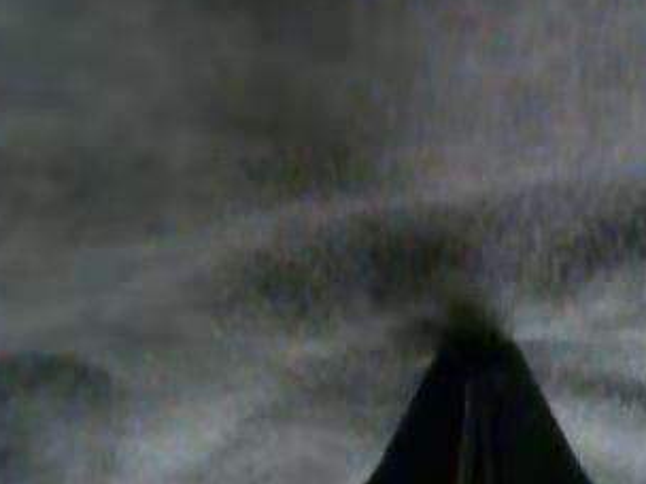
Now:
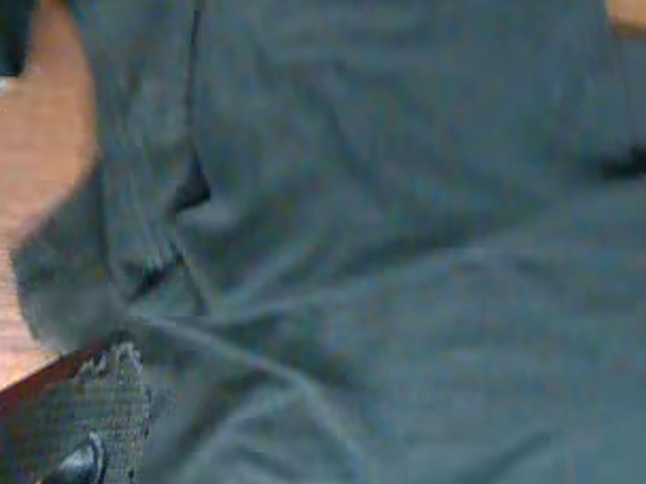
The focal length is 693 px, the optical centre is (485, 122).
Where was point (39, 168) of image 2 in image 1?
out of view
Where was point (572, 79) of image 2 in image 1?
out of view
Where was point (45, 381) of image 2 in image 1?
on the gripper
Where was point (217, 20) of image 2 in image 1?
out of view
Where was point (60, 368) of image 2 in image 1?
on the gripper
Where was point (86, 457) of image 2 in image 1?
on the gripper
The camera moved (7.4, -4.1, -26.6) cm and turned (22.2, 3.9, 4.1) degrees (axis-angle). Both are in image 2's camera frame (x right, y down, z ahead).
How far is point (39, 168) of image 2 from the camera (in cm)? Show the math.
Match in image 1: out of view, so can't triangulate
Depth by eye ≈ 30.1 cm
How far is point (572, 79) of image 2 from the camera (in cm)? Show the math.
Match in image 1: out of view, so can't triangulate
Depth by eye ≈ 36.7 cm
